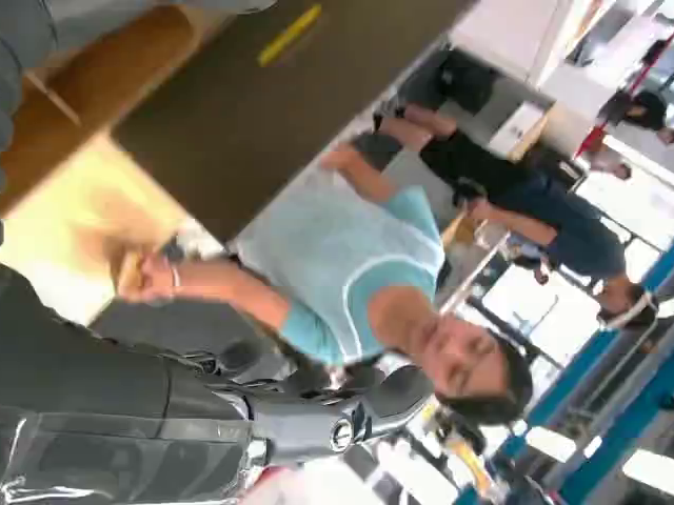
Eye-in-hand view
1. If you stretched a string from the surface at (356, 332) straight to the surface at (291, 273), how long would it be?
approximately 7.0 inches
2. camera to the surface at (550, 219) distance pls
approximately 84.1 inches
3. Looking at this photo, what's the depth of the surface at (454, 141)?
approximately 91.8 inches
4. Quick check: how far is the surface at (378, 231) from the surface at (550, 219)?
approximately 59.8 inches
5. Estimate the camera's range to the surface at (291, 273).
approximately 36.3 inches
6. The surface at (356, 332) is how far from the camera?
approximately 35.7 inches
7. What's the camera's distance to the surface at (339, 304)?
approximately 35.3 inches
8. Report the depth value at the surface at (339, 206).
approximately 36.6 inches
